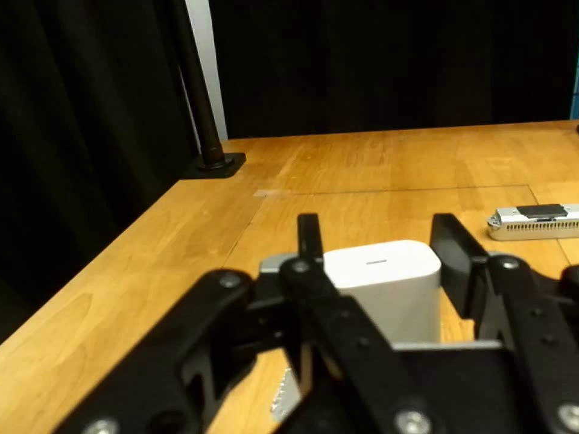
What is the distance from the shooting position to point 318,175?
2.011 feet

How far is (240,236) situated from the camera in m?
0.49

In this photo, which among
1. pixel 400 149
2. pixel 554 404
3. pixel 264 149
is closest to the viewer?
pixel 554 404

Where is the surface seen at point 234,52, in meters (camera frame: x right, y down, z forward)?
(-0.090, -0.275, 0.745)

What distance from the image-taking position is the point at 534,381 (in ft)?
0.23

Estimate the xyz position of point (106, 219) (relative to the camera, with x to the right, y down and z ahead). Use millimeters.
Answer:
(-257, 4, 640)

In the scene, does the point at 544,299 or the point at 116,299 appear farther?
the point at 116,299

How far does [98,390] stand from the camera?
3.29 inches

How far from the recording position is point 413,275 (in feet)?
0.48

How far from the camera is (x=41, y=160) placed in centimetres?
54.7

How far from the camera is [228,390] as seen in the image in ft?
0.37

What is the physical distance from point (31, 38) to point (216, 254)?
0.31 meters

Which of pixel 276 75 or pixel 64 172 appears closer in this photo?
pixel 64 172

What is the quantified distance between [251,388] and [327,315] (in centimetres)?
23.0

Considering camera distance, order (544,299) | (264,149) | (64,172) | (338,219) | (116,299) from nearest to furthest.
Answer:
1. (544,299)
2. (116,299)
3. (338,219)
4. (64,172)
5. (264,149)

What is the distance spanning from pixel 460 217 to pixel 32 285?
1.448 feet

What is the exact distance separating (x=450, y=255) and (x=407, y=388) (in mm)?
87

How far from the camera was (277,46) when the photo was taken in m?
0.72

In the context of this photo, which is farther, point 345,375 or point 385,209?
point 385,209

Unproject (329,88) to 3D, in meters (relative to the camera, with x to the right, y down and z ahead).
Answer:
(0.067, -0.215, 0.737)

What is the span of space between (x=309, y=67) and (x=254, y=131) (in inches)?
6.17

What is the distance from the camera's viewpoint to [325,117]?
765 mm

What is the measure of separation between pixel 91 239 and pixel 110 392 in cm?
59.5
